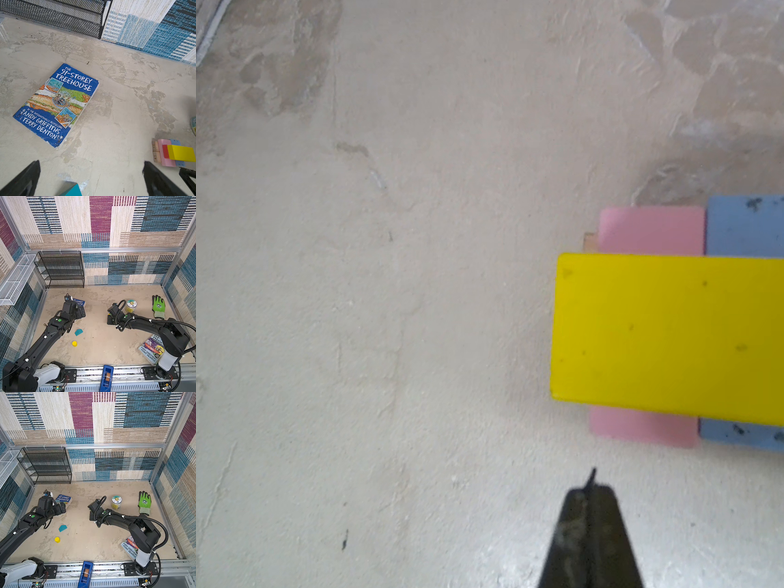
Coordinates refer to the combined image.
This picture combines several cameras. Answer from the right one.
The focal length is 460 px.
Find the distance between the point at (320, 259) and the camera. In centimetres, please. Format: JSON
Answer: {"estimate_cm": 21.1}
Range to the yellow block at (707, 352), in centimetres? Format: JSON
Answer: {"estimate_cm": 8.5}
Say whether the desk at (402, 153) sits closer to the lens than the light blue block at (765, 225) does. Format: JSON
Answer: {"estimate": false}
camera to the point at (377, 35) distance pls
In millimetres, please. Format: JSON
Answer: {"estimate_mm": 204}
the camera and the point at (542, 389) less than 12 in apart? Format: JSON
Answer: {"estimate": true}
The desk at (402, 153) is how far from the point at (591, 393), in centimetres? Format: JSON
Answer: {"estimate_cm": 13.6}
